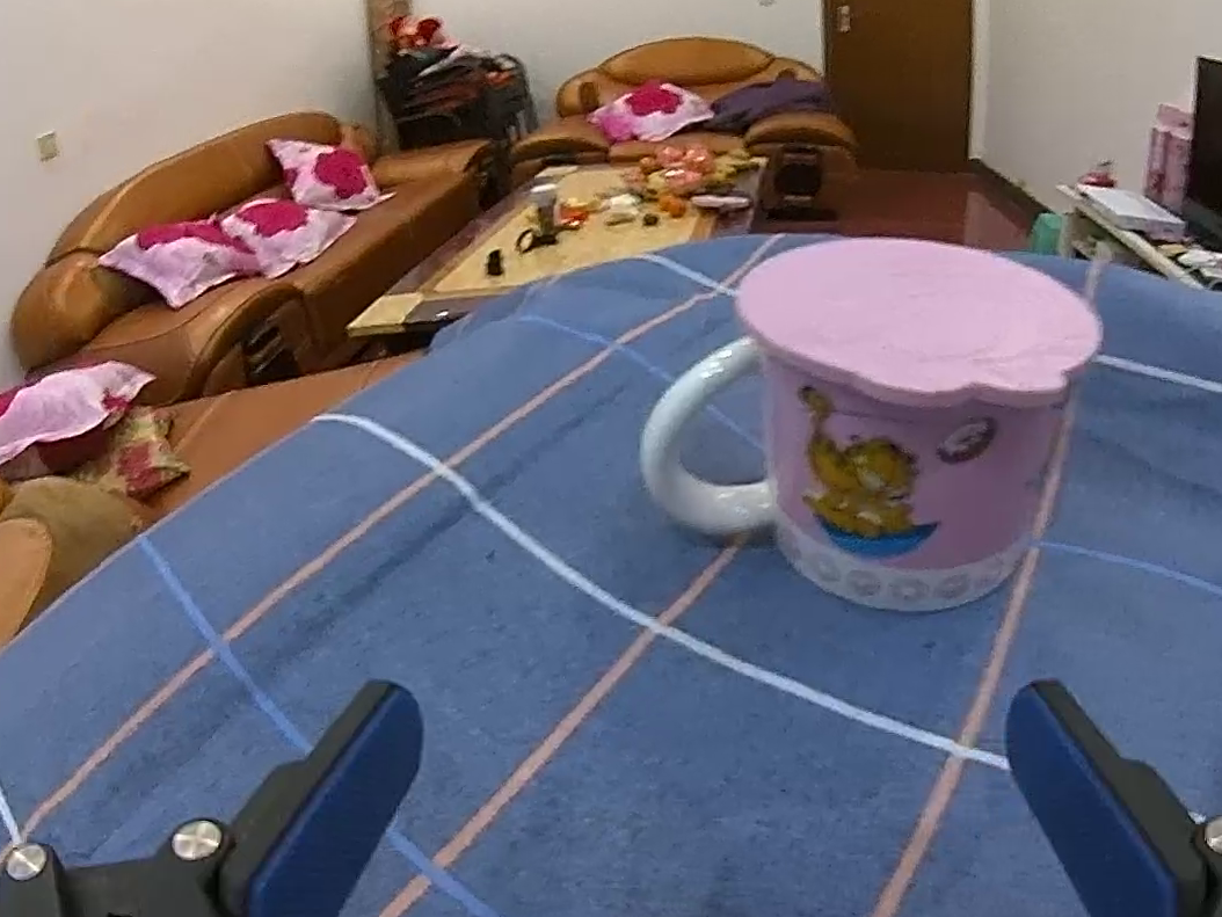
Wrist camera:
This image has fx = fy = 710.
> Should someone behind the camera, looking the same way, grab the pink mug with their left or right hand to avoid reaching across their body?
right
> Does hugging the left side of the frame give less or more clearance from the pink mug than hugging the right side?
more
